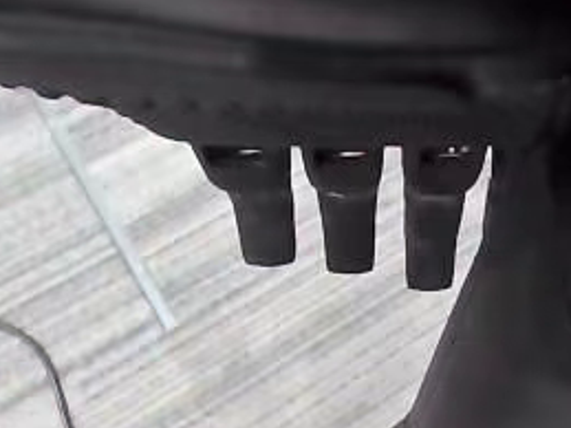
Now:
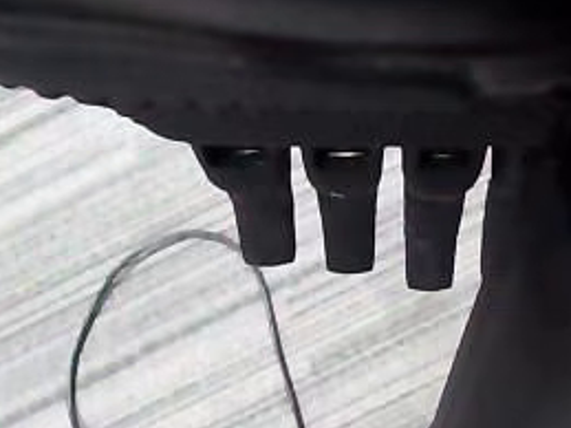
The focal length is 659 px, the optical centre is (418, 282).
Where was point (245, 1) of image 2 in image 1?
on the gripper
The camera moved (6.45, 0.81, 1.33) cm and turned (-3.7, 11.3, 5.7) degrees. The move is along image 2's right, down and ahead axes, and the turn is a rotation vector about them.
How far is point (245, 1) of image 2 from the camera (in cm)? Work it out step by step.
Same point in image 1: it moves with the camera, so can't triangulate
Depth by eye ≈ 5.2 cm
